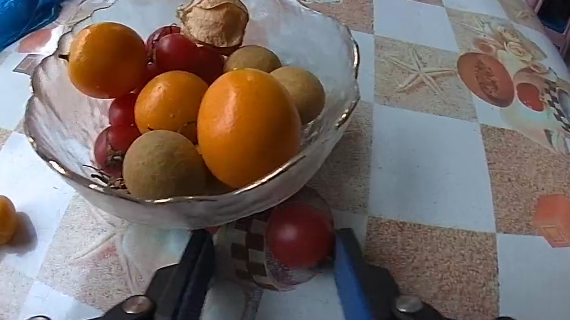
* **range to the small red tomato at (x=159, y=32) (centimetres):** 14.5
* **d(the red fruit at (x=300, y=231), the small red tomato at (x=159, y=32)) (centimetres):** 10.6
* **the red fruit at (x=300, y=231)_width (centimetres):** 2.3
